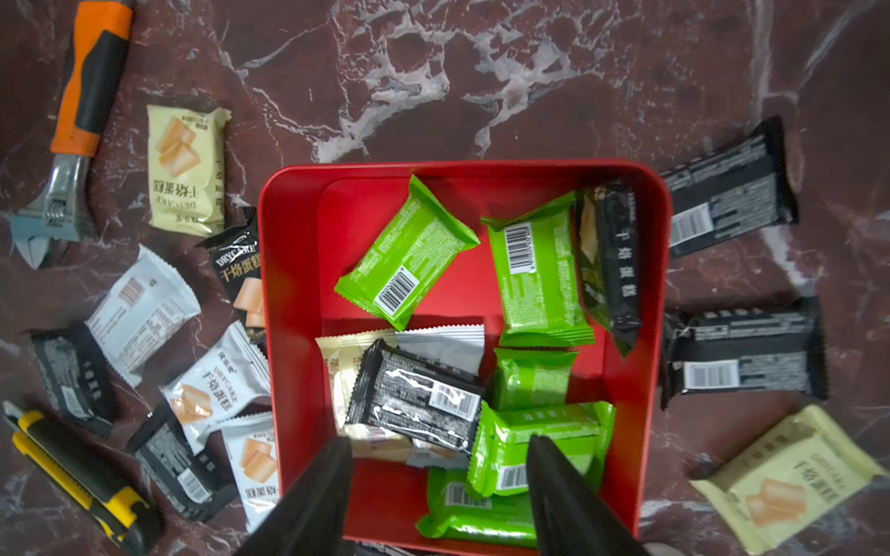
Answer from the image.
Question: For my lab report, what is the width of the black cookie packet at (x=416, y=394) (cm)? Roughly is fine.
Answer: About 4 cm.

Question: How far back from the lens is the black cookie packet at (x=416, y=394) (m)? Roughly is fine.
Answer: Depth: 0.18 m.

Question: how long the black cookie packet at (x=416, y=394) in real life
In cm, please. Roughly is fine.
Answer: That's around 8 cm.

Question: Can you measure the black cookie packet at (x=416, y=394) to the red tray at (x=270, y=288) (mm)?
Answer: About 97 mm, straight-line.

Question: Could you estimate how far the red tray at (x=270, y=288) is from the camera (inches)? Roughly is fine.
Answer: I'd say 6 in.

